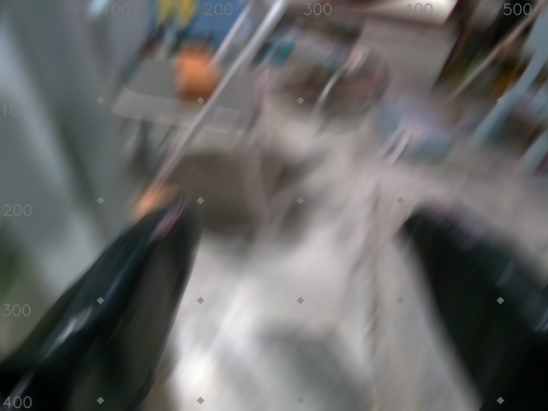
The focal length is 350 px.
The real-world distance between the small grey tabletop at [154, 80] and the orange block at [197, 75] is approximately 5.6 inches.
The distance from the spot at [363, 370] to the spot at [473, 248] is 35.4 inches.
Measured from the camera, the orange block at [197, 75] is 34.7 inches away.
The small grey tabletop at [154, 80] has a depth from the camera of 37.0 inches.
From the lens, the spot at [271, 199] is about 49.7 inches away.
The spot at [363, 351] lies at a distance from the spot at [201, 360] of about 16.0 inches.
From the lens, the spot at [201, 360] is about 32.6 inches away.
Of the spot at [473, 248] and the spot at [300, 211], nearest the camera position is the spot at [473, 248].
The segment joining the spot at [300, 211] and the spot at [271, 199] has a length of 4.5 inches.
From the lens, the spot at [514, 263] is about 2.7 inches away.
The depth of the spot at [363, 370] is 33.8 inches.
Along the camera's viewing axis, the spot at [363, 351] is 35.2 inches out.
